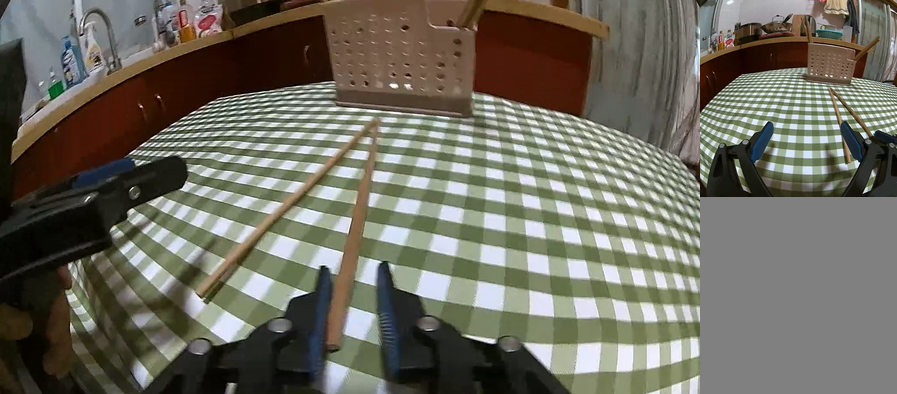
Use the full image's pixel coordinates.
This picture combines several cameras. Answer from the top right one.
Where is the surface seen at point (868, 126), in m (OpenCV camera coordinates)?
(0.159, 0.067, 0.163)

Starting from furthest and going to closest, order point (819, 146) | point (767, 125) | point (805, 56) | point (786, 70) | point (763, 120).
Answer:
point (805, 56) > point (786, 70) > point (763, 120) > point (819, 146) > point (767, 125)

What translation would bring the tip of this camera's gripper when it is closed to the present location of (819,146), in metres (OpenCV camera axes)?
(0.024, 0.050, 0.013)

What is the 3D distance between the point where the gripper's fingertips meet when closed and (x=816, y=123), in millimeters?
64

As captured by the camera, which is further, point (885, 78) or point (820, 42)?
point (885, 78)

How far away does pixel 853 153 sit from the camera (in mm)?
67

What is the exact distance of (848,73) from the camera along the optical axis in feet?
1.007

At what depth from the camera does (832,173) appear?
10.0 centimetres

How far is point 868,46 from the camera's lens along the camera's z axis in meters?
0.208

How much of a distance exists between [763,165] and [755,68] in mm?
804

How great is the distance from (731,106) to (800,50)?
578 mm

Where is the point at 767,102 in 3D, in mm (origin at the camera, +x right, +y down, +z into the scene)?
(-87, 10, 250)

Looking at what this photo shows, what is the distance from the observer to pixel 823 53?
281 millimetres

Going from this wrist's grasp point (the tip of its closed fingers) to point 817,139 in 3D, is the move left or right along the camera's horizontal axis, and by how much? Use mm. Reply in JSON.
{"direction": "right", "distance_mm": 21}

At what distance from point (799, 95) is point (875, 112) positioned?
23.6 cm

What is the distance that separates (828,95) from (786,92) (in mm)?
129

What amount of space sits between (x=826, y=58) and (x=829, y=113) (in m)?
0.190

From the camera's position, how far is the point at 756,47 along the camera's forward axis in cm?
63.7

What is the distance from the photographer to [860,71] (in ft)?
2.053

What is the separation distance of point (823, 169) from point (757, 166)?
0.337 feet

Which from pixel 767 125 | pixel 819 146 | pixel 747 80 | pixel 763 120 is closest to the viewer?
pixel 767 125

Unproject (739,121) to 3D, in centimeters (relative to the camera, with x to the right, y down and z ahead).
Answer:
(-13.8, 5.3, 18.3)

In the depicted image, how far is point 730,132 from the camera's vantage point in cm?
15.4

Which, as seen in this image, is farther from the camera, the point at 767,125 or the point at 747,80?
the point at 747,80

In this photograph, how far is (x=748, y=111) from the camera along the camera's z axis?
0.217 meters

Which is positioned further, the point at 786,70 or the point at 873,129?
the point at 786,70

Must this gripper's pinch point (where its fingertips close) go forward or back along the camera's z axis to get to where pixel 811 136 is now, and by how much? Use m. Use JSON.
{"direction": "forward", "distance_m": 0.030}
